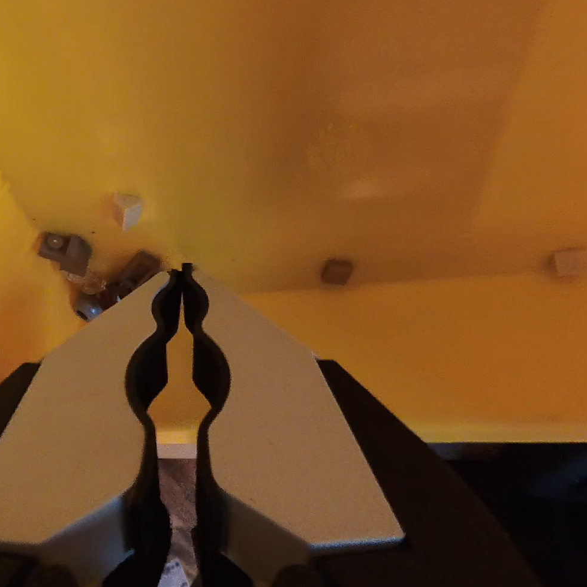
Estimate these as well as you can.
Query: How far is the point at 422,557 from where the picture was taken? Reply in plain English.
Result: The depth of the point at 422,557 is 6.6 centimeters.
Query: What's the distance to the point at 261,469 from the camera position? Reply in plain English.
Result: The estimated depth of the point at 261,469 from the camera is 7.3 centimeters.
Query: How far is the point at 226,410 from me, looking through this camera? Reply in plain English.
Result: Seen from the camera, the point at 226,410 lies at a depth of 8.3 centimeters.
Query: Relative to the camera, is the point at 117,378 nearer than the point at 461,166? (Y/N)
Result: Y.
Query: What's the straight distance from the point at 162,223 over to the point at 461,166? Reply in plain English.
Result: The point at 162,223 and the point at 461,166 are 8.2 centimeters apart.
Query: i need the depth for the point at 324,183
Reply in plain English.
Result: The point at 324,183 has a depth from the camera of 13.7 centimeters.
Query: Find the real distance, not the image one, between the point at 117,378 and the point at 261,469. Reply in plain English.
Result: The estimated distance from the point at 261,469 to the point at 117,378 is 3.3 centimeters.
